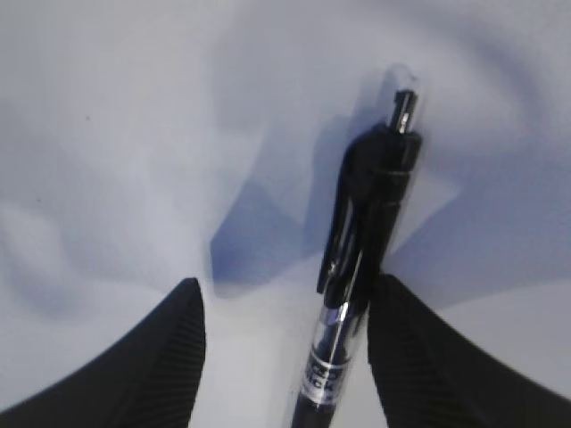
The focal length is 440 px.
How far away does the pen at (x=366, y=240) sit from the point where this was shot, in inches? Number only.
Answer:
4.2
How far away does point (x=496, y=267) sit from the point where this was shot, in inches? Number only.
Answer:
4.5
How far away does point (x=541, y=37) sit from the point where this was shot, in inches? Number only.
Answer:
3.6
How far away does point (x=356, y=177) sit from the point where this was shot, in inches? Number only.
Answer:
4.0
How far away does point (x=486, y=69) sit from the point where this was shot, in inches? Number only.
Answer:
3.7
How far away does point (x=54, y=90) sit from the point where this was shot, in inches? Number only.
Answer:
4.4
